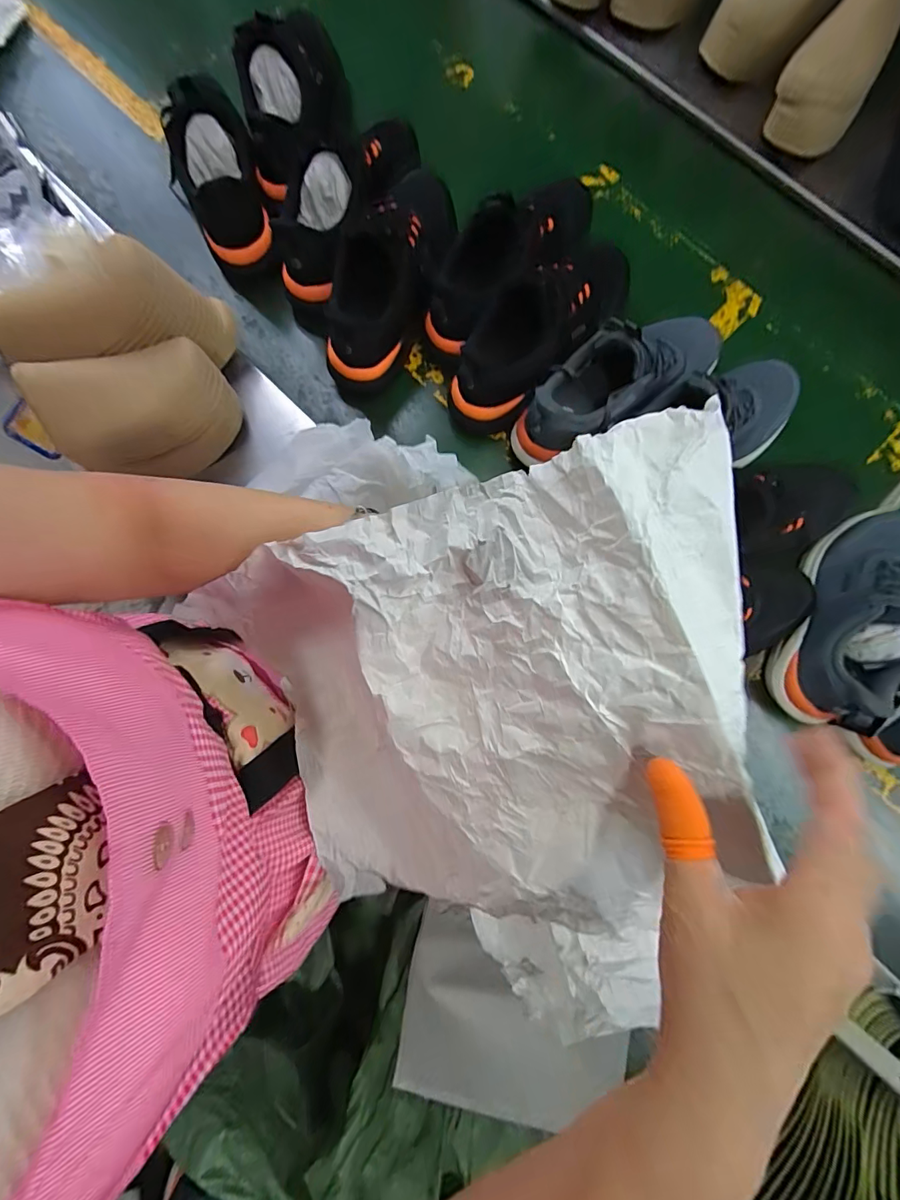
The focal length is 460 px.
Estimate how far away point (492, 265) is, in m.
0.547
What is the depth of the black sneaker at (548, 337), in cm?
57.5
